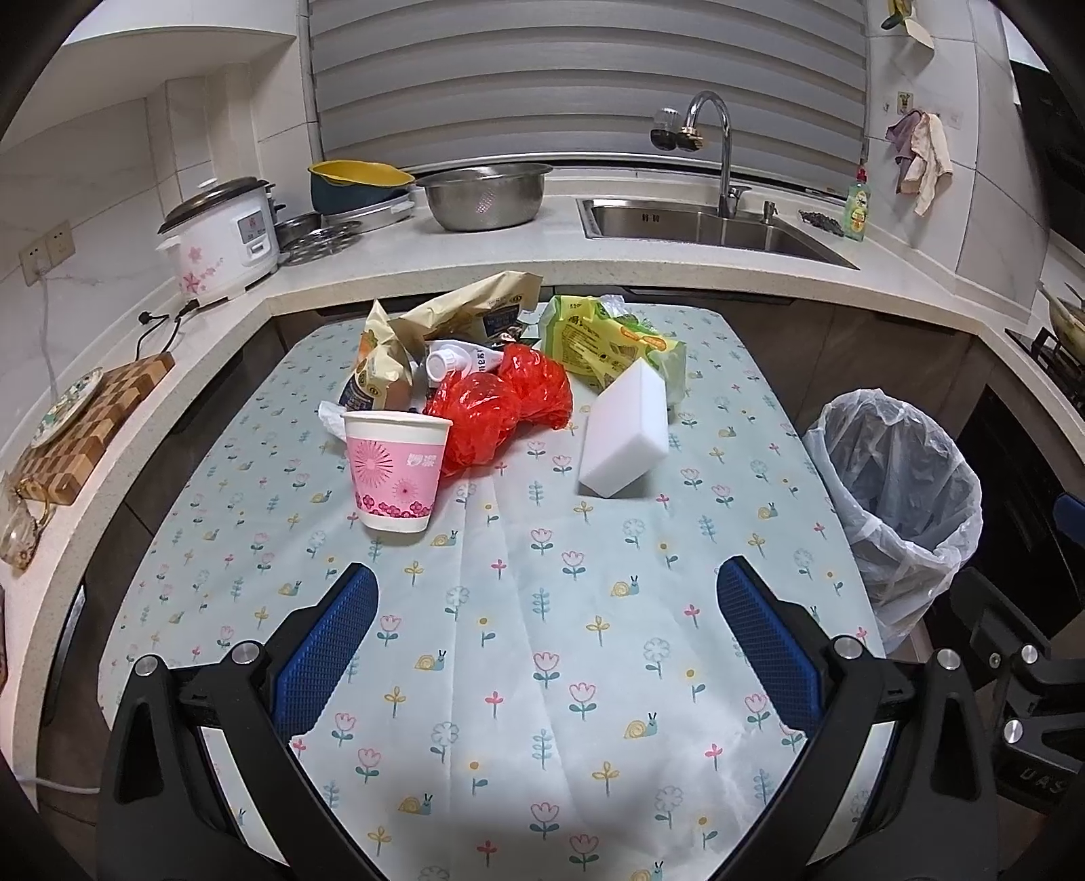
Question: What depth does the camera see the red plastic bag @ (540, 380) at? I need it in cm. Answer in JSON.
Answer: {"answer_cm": 35.4}

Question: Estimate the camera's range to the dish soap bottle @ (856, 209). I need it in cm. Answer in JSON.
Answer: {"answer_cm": 78.7}

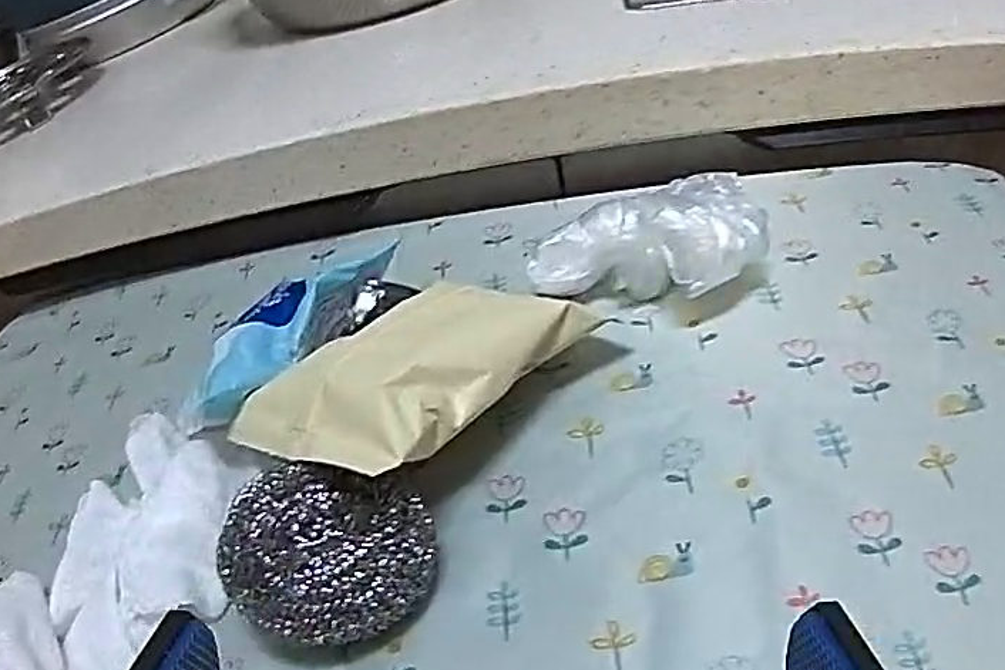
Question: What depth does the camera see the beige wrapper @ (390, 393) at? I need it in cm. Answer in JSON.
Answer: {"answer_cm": 30.7}

